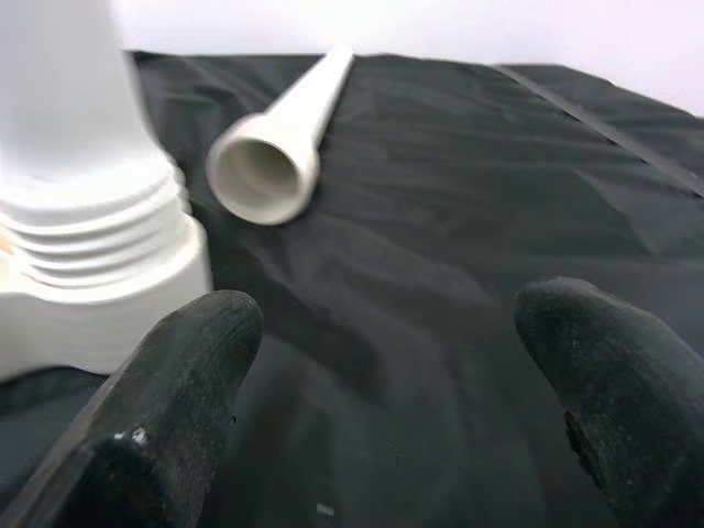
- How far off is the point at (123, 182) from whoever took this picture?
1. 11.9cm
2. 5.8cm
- 1
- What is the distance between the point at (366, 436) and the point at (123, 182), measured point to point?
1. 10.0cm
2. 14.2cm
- 1
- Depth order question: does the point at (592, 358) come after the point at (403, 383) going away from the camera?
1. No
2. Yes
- 1
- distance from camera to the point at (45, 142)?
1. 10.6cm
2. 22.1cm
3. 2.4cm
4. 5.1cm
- 1
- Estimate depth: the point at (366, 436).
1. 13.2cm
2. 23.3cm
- 1
